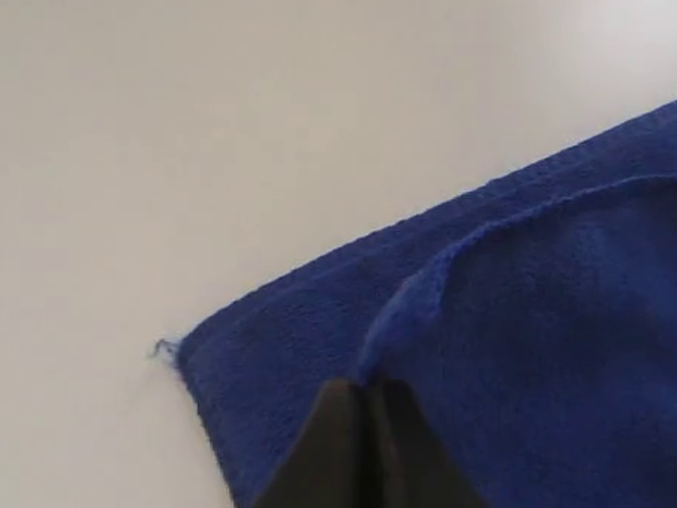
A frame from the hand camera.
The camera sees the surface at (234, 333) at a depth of 22 cm.
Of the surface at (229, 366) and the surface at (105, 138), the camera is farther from the surface at (105, 138).
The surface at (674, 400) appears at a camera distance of 20 cm.
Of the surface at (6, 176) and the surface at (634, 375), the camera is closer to the surface at (634, 375).
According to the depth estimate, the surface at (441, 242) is 23 cm from the camera.
